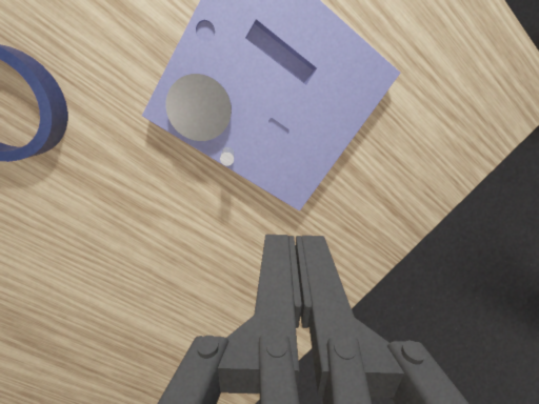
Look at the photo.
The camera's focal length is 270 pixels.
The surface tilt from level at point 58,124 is 90 deg.
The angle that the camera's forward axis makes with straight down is 21 deg.
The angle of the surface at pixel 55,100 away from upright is 0 deg.
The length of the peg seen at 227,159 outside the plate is 1 in.
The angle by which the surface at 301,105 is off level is 0 deg.
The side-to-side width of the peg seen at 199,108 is 2 in.
